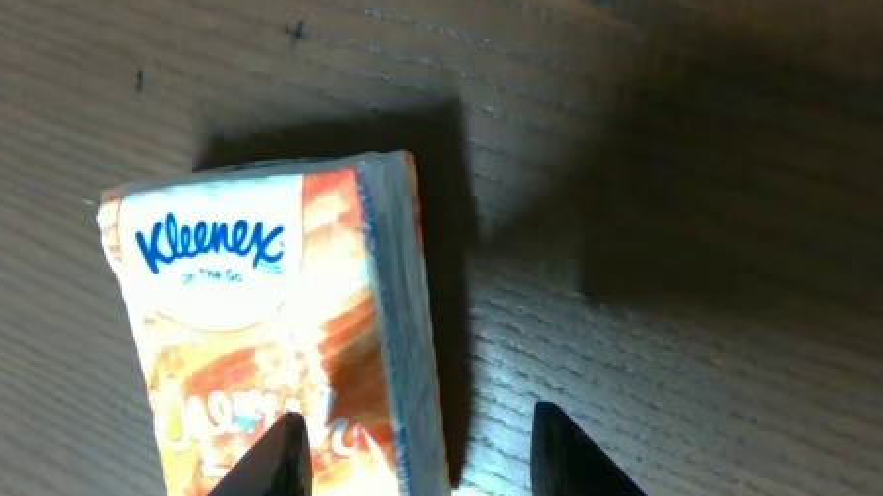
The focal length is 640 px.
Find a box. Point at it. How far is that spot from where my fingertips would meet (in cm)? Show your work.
Where the fingertips would meet: at (405, 466), depth: about 9.5 cm
Box: at (265, 257), depth: about 9.8 cm
Forward = object depth - fingertip depth = 9.8 - 9.5 = 0.3 cm
Right of the fingertips: about -2.1 cm
Down from the fingertips: about -3.1 cm
Distance = sqrt(forward^2 + right^2 + down^2) = sqrt(0.3^2 + (-2.1)^2 + (-3.1)^2) = 3.8 cm
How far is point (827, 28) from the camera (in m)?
0.10
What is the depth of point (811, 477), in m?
0.11
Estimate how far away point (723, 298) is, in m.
0.11
